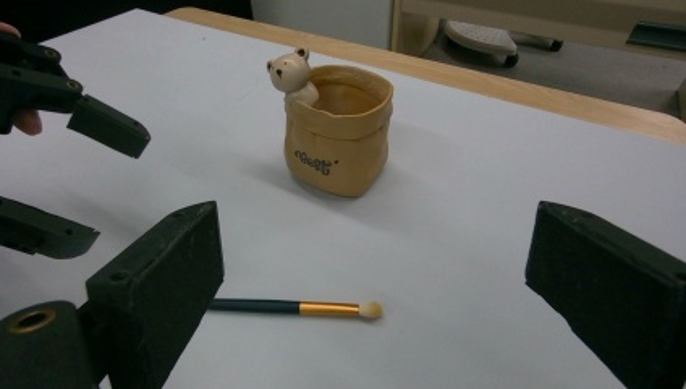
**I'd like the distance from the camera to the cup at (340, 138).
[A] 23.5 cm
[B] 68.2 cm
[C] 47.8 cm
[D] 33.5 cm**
A

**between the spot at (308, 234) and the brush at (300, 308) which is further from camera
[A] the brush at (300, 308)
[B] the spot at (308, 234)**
B

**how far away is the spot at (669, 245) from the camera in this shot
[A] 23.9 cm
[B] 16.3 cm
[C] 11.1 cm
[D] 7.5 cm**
A

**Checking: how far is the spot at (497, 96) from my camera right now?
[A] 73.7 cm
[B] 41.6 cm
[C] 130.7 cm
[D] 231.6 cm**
B

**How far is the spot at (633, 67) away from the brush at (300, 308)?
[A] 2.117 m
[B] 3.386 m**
A

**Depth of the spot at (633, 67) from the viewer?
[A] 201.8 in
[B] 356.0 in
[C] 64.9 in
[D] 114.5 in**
C

